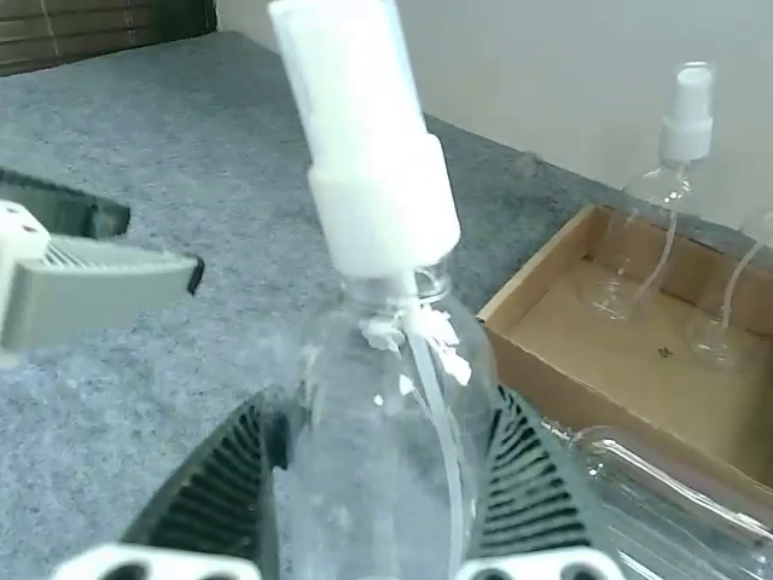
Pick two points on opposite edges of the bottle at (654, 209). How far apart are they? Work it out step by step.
Real size ≈ 14.1 cm
Edge pixels: (606, 314), (712, 86)
Apparent size = sqrt((712 - 606)^2 + (314 - 86)^2) = 251 px
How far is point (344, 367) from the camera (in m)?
0.105
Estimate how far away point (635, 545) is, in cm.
22.9
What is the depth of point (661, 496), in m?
0.233
